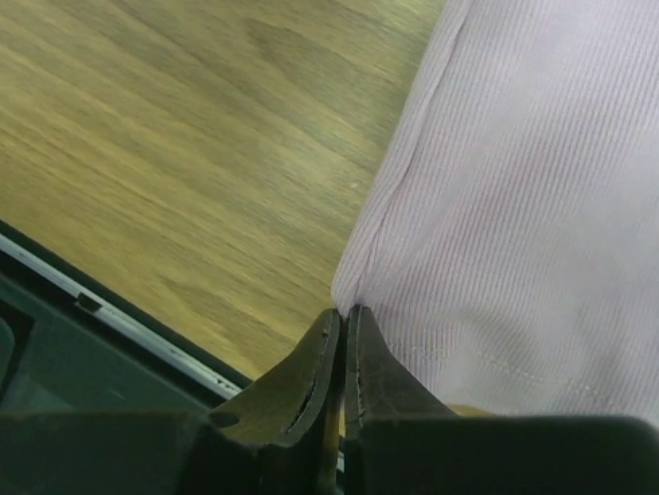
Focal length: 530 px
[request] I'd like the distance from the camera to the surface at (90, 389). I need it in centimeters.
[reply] 22.6 centimeters
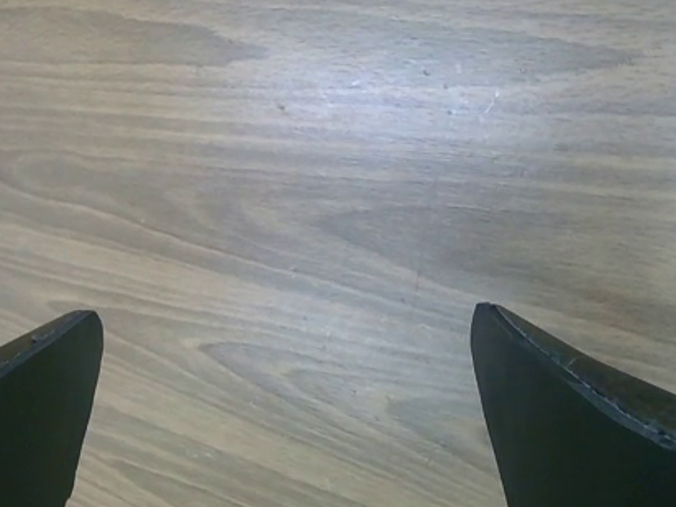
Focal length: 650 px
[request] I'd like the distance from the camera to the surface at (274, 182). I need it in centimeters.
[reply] 26.2 centimeters
